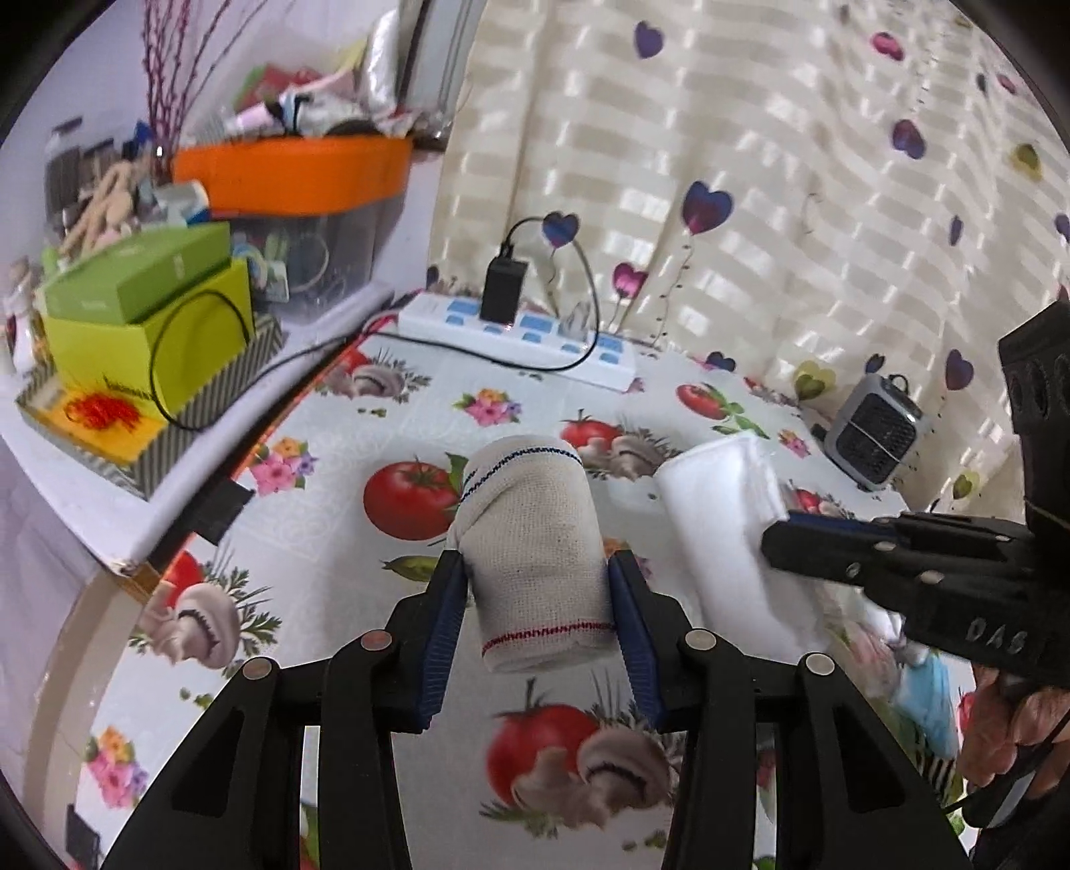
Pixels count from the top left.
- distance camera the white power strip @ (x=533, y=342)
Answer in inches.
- 16.2 in
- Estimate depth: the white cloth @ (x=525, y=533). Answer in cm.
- 11.5 cm
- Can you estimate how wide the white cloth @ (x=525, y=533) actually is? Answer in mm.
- 40 mm
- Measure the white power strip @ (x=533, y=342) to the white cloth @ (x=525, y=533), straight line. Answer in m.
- 0.327 m
